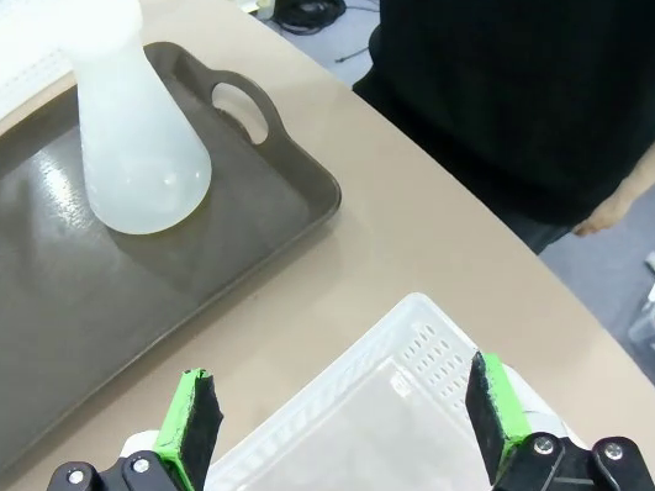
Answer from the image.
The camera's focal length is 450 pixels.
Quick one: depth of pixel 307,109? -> 0.413 metres
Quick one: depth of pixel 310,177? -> 0.352 metres
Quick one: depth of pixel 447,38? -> 0.388 metres
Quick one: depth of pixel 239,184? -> 0.361 metres
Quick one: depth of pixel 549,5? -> 0.297 metres
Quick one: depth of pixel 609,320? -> 1.204 metres
